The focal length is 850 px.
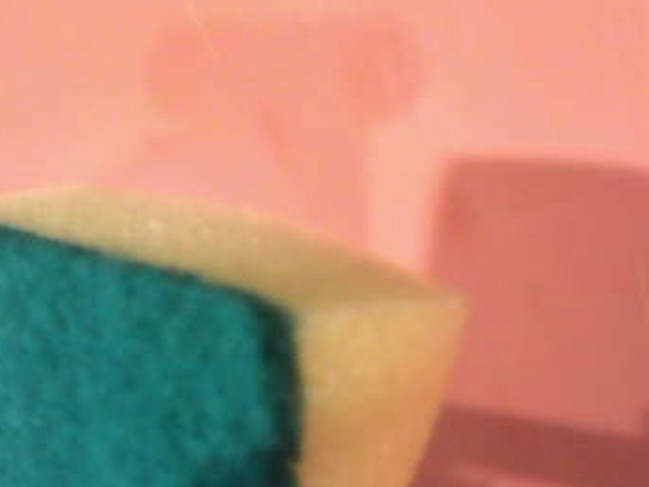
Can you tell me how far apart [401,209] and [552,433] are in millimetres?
75

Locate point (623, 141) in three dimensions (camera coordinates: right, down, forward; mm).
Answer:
(77, -26, 226)

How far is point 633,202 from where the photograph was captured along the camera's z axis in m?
0.222

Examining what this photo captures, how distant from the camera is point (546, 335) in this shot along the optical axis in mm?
223

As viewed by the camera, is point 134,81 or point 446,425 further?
point 134,81

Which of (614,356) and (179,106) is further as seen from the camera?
(179,106)

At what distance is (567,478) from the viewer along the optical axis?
0.212 meters

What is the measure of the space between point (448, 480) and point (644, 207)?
0.281ft

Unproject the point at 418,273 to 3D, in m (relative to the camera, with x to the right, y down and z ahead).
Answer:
(0.027, 0.009, 0.243)

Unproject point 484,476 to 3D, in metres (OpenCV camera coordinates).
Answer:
(0.041, 0.060, 0.221)

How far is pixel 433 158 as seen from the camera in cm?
25.0

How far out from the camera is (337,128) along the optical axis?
0.878 ft

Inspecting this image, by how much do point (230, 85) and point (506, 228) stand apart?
111mm

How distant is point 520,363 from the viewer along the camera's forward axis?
0.735ft

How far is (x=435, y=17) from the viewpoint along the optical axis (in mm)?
261

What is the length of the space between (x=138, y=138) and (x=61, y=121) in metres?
0.041

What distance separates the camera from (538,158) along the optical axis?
23.5 cm

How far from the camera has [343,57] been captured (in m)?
0.273

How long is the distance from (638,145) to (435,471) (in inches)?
3.90
